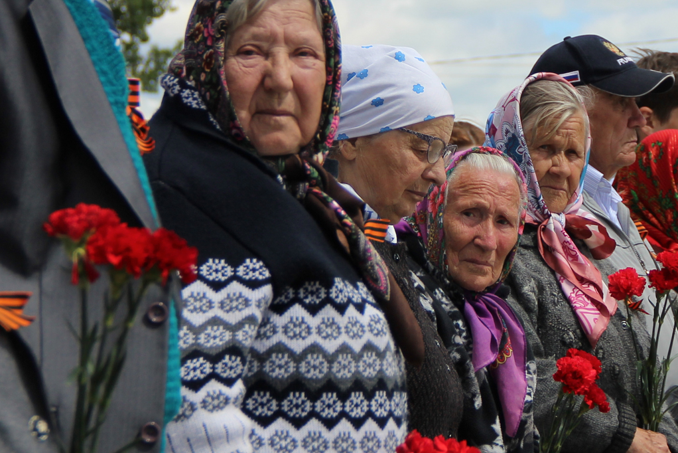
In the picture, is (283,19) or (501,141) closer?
(283,19)

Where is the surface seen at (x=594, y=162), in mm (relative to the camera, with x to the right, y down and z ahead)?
(819, -206, 4896)

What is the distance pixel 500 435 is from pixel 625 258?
1232mm

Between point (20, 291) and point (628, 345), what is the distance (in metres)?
2.44

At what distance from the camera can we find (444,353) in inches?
121

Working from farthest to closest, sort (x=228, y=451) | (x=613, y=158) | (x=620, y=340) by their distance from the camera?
1. (x=613, y=158)
2. (x=620, y=340)
3. (x=228, y=451)

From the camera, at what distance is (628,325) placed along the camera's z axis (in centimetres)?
428

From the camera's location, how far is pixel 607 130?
491cm

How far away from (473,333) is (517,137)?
93 cm

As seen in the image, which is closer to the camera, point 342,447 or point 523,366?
point 342,447

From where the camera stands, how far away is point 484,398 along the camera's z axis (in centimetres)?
352

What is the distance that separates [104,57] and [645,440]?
217 cm

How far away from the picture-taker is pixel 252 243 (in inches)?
101

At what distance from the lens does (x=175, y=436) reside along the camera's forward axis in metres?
2.40

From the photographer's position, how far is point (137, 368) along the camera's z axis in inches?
84.7

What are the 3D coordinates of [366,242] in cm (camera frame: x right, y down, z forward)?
(5, 3, 276)

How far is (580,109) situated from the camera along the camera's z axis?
440 cm

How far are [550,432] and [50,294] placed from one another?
1.87m

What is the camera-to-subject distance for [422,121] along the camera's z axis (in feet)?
11.7

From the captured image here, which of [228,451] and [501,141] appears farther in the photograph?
[501,141]

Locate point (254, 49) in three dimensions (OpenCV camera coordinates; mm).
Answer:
(-148, -313, 2771)

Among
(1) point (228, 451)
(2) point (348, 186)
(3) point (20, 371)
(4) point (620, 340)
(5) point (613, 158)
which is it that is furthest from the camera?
(5) point (613, 158)

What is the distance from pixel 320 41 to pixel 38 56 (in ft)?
2.41
